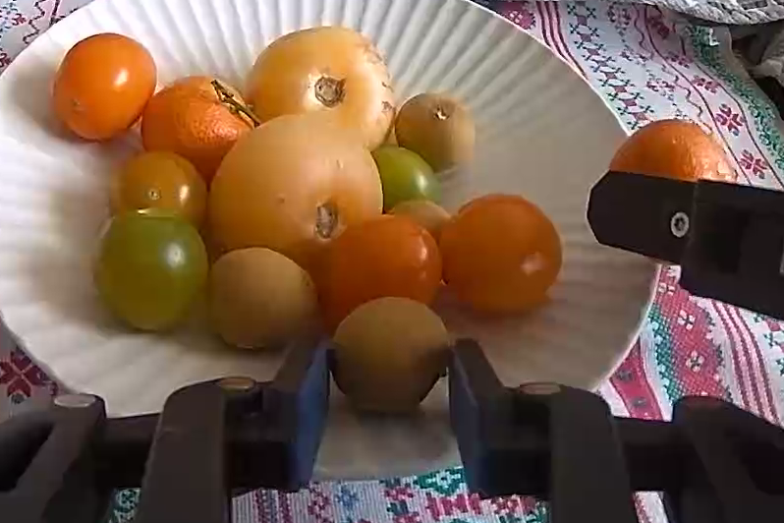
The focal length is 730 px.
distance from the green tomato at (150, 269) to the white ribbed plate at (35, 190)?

58 millimeters

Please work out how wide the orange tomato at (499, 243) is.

33 millimeters

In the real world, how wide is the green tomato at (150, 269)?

27 millimeters

